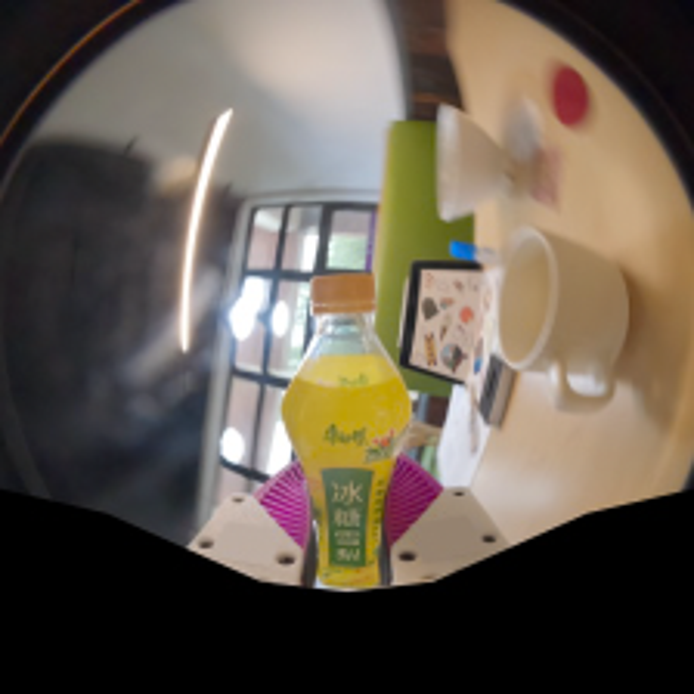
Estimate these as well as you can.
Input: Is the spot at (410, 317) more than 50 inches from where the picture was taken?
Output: No.
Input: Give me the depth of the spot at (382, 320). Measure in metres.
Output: 1.17 metres.
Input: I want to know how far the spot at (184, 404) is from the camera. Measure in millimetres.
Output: 2736 millimetres.
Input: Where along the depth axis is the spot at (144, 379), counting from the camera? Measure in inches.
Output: 82 inches.
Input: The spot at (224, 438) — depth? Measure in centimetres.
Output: 331 centimetres.
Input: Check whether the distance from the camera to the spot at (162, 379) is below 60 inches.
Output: No.
